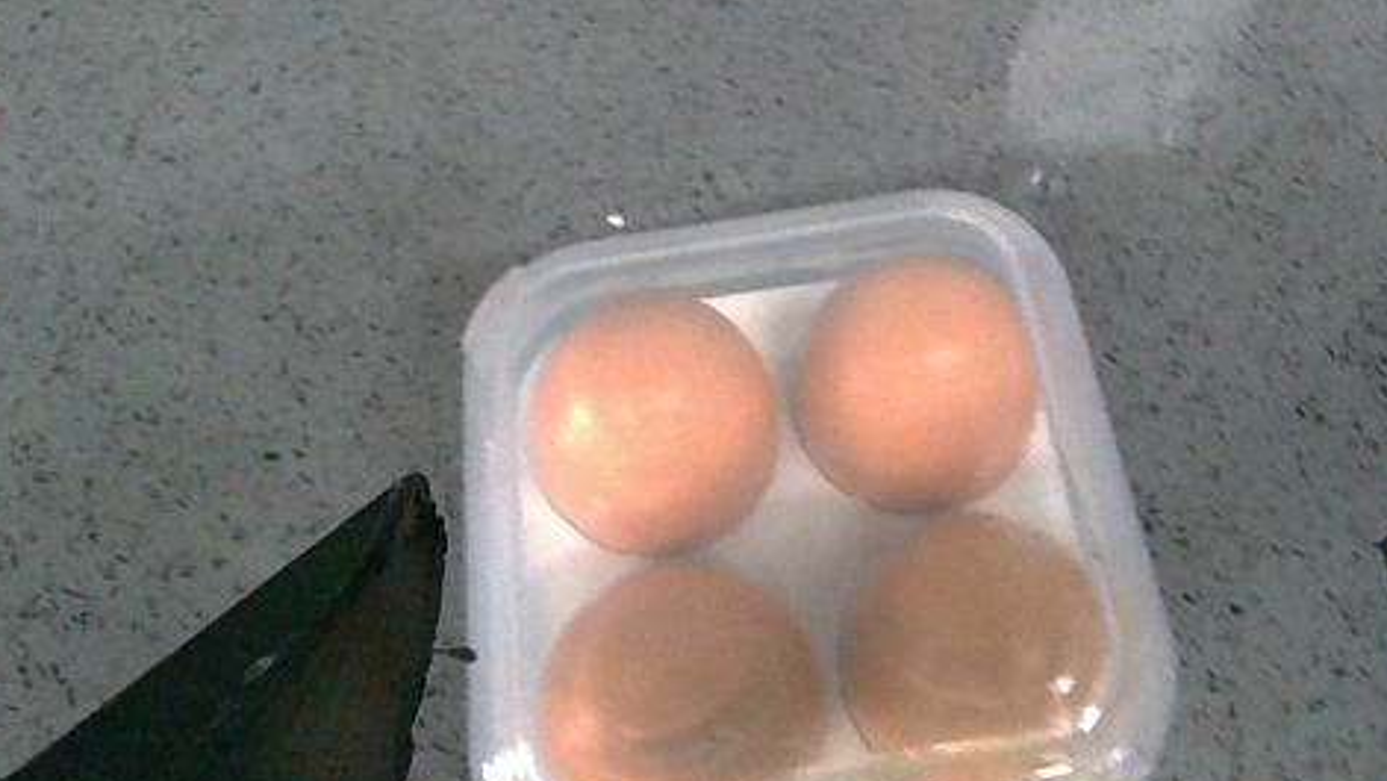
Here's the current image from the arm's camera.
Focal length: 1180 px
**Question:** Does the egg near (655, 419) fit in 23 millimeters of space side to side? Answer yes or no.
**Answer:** No

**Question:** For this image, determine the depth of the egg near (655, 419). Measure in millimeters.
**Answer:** Approx. 179 millimeters

